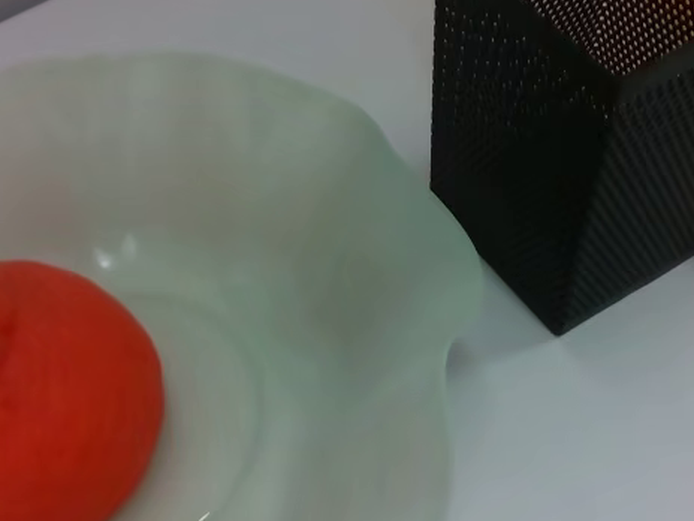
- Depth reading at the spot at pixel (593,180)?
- 23.4 centimeters.
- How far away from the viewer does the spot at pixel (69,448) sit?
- 22.9 centimeters.
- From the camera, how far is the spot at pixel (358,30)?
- 38.5 centimeters.
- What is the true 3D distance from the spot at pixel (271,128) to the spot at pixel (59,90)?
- 7.2 centimeters.
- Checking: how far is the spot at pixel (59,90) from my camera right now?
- 30.3 centimeters.
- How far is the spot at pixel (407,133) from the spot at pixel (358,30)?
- 6.5 centimeters.
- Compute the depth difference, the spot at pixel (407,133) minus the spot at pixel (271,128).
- 4.8 centimeters.
